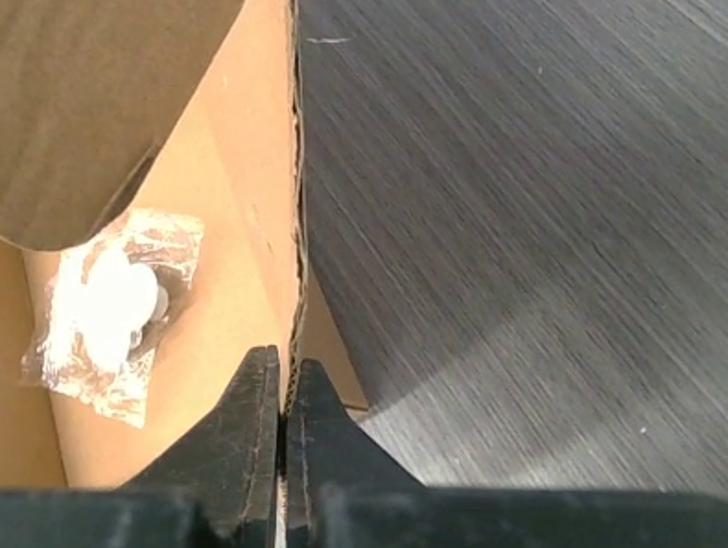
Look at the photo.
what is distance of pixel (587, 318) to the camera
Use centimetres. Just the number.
28.5
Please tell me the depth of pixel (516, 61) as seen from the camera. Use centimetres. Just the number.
32.2
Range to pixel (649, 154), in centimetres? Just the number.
29.0
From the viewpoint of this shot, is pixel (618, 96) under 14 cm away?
no
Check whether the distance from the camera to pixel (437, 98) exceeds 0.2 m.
yes
